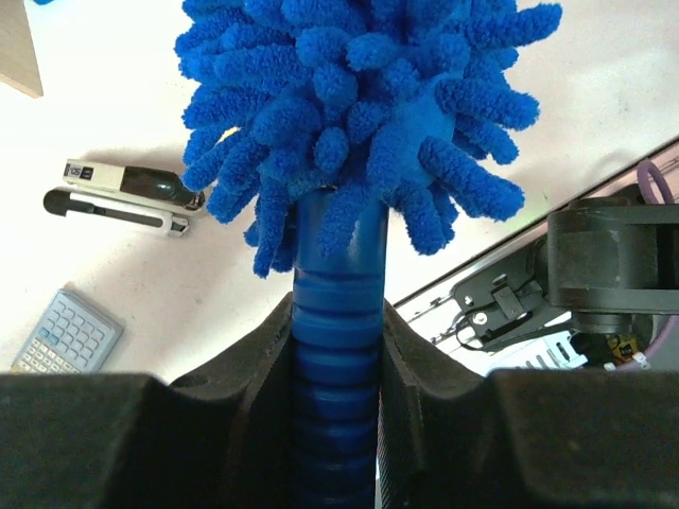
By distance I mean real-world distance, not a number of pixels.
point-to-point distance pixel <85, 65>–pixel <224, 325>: 13 in
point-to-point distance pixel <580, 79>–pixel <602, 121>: 2 in
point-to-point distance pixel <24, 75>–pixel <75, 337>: 11 in
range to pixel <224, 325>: 17 in
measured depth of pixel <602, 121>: 15 in
